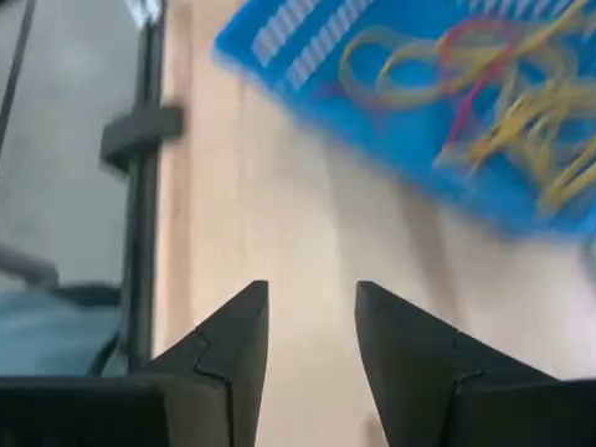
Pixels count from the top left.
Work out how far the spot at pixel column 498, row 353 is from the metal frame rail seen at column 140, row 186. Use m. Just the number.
0.211
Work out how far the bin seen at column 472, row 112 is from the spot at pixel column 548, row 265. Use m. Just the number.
0.071
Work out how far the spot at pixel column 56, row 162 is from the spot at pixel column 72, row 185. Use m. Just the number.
0.170
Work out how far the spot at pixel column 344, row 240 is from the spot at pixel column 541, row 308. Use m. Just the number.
0.078
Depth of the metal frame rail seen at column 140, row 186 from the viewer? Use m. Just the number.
0.232
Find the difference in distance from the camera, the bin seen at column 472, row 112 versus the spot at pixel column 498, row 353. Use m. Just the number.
0.111
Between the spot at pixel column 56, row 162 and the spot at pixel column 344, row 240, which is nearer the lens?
spot at pixel column 344, row 240
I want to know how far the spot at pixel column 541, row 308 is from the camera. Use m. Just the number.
0.151
